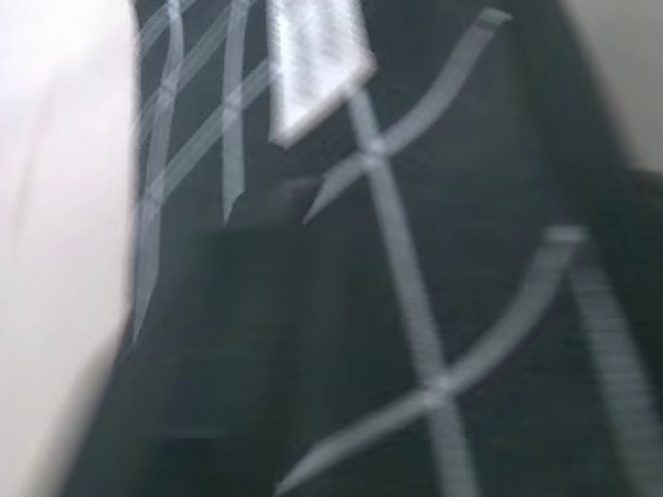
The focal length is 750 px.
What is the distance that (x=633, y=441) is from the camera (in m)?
0.08

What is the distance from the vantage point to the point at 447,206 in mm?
106

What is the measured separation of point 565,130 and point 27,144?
0.856 feet

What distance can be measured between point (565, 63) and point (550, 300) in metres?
0.04

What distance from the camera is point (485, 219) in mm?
101

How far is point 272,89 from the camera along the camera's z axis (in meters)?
0.15

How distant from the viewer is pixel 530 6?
11.0cm

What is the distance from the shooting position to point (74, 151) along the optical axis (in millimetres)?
266

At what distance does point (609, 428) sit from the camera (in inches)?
3.30

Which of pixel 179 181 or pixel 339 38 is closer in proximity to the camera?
pixel 339 38

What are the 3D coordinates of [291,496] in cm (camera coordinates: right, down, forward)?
(-0.5, 3.4, 10.8)

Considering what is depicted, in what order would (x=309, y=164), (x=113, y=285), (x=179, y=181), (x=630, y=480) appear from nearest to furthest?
1. (x=630, y=480)
2. (x=309, y=164)
3. (x=179, y=181)
4. (x=113, y=285)

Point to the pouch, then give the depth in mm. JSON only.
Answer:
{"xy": [370, 279], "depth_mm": 113}

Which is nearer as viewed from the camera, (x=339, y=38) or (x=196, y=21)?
(x=339, y=38)

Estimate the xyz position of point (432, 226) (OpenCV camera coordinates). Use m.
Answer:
(0.015, -0.003, 0.107)

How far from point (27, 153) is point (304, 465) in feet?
0.78

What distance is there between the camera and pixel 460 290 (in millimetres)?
101
